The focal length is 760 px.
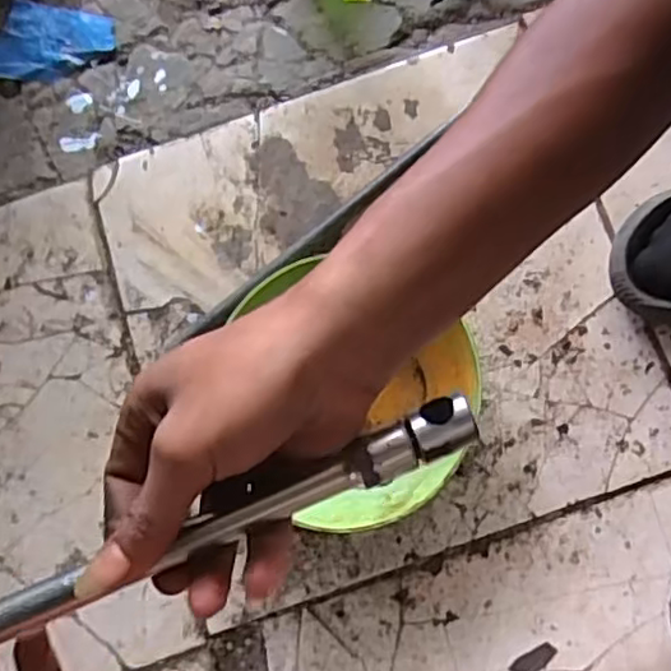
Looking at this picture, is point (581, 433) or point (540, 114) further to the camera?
point (581, 433)

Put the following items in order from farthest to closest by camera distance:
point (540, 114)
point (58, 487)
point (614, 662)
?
point (58, 487)
point (614, 662)
point (540, 114)

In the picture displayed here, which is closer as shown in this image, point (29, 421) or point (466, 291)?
point (466, 291)

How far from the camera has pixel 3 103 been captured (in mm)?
717

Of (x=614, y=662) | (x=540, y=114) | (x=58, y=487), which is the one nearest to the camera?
(x=540, y=114)

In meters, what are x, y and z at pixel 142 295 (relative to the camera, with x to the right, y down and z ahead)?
(-0.159, -0.037, 0.665)

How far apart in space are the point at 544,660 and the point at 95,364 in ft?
1.392

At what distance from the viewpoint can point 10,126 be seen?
713 mm

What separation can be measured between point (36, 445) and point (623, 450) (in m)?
0.470

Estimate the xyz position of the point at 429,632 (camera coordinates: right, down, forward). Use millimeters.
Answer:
(75, 223, 592)

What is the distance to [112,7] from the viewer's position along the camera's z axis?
0.716m

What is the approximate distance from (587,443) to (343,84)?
37.0cm

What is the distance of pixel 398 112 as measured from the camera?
64.4cm

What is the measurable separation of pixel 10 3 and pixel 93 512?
470 mm

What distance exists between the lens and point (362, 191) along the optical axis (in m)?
0.626

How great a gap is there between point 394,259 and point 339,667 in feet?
1.371

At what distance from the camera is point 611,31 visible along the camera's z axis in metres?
0.301

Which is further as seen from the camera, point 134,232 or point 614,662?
point 134,232

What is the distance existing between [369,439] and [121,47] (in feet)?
1.769

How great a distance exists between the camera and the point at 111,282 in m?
0.672

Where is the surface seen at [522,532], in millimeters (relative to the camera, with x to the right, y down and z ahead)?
(147, 151, 587)

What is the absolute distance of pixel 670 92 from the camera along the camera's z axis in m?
0.322

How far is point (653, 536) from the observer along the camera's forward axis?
0.565 metres
